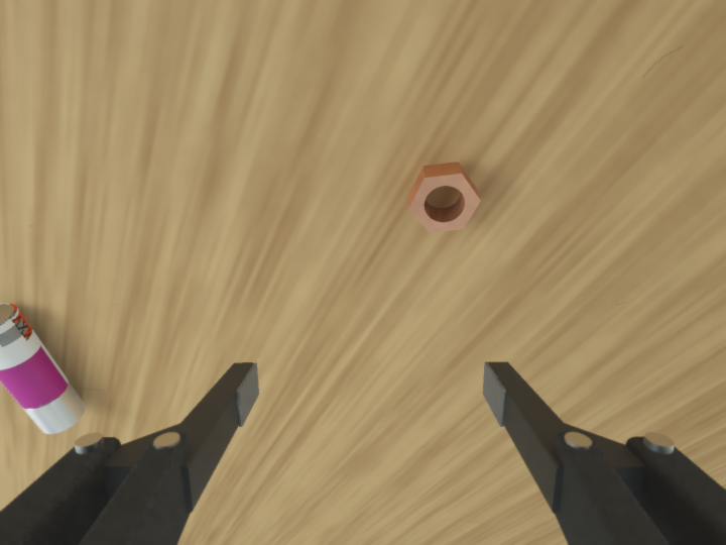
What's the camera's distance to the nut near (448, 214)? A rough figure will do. 5 inches
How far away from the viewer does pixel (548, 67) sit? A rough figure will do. 4 inches
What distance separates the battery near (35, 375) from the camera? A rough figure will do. 7 inches
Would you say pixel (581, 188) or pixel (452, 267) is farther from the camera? pixel (452, 267)
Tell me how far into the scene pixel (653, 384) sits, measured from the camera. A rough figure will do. 7 inches
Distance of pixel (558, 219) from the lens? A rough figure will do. 5 inches
